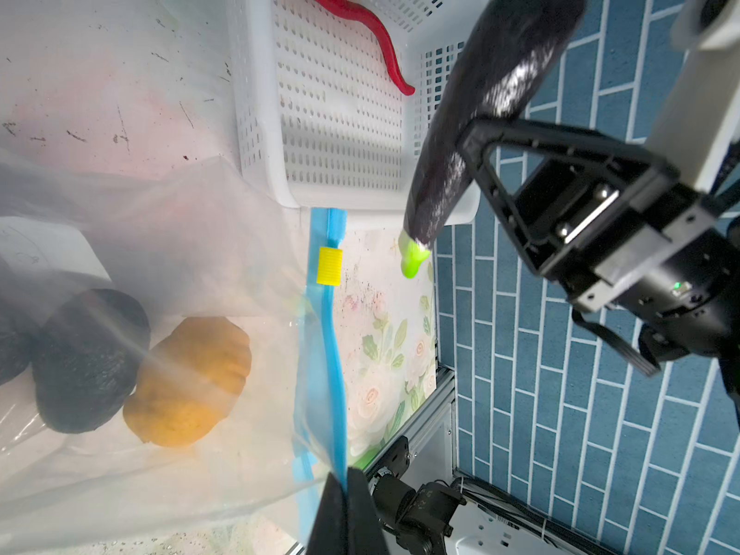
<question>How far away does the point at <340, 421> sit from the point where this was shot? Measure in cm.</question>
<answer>9.0 cm, roughly.</answer>
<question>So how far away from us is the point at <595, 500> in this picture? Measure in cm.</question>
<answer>Roughly 60.1 cm.</answer>
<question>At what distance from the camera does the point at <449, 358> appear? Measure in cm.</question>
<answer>The camera is 72.9 cm from the point at <449, 358>.</answer>
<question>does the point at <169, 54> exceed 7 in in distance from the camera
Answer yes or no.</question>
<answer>yes</answer>
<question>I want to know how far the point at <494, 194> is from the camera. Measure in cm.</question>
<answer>I'd say 16.2 cm.</answer>
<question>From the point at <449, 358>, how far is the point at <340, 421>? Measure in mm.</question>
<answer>~681 mm</answer>
